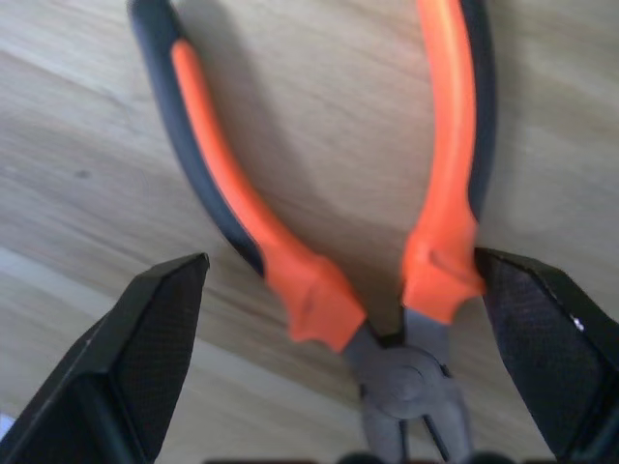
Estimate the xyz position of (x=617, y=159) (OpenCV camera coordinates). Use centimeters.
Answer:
(8.0, -1.8, 9.6)

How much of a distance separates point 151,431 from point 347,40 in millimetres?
97

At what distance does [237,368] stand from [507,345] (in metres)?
0.08

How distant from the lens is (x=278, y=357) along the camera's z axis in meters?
0.11

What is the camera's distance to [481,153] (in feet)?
0.28

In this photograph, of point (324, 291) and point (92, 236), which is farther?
point (92, 236)

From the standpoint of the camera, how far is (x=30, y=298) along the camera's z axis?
11.9 cm

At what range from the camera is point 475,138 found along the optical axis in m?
0.09

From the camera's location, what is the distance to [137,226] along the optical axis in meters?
0.11

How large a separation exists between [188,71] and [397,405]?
0.10 meters

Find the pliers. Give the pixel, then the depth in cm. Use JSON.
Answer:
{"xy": [314, 290], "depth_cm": 9.1}

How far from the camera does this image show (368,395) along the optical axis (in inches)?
3.74

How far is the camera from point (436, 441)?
0.316 ft

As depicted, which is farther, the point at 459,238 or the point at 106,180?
the point at 106,180

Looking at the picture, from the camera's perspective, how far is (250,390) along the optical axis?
12.0 cm

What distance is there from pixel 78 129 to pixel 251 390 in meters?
0.09

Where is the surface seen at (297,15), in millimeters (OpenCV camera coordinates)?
(-2, -54, 95)
